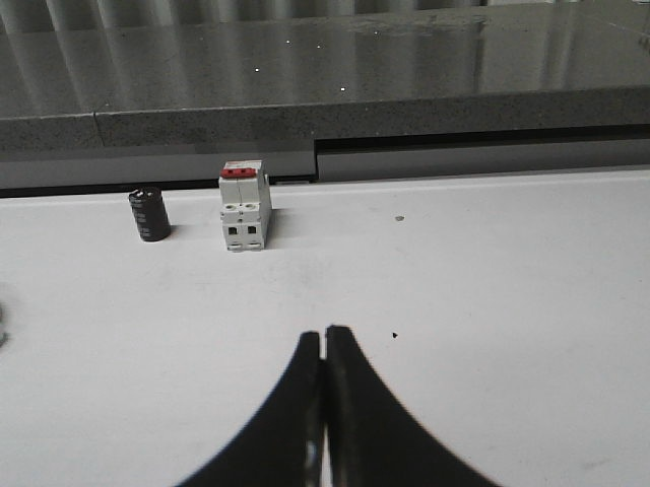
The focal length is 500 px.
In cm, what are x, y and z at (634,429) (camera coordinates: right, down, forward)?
(17.6, 11.2, 28.4)

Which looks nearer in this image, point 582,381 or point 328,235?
point 582,381

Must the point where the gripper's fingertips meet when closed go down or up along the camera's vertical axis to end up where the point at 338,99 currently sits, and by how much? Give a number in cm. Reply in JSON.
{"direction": "up", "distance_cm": 17.2}

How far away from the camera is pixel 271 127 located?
0.537 meters

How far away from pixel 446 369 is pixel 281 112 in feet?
1.045

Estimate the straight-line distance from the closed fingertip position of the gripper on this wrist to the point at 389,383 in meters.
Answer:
0.220

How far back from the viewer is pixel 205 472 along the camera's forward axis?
64mm

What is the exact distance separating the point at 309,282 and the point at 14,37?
95.8cm

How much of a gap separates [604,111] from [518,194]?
0.117 m

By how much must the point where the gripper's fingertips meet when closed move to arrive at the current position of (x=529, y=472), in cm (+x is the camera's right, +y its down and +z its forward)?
(10.7, 9.5, 15.0)

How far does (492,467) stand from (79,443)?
0.771 feet

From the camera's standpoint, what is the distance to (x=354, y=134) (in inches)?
21.20

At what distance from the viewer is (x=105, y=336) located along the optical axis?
0.377 meters

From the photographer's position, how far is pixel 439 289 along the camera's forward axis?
15.87 inches

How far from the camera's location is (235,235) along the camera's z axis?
46.1cm

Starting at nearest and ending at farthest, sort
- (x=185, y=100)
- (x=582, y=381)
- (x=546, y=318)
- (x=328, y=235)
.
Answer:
(x=582, y=381), (x=546, y=318), (x=328, y=235), (x=185, y=100)

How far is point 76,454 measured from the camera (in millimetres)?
291

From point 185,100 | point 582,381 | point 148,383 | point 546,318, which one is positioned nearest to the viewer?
point 582,381

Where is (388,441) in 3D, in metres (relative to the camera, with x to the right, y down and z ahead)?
(0.009, 0.029, 0.070)

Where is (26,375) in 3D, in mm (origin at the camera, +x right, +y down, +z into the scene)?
(-202, 99, 345)

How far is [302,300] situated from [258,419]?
1.065 ft

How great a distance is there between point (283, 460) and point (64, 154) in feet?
1.936

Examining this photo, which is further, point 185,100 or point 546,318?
point 185,100

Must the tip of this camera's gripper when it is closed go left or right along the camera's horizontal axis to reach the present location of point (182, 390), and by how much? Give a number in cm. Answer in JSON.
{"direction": "left", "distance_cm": 9.4}

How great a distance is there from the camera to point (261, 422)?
3.01 inches

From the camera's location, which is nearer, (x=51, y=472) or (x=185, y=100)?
(x=51, y=472)

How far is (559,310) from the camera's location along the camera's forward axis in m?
0.373
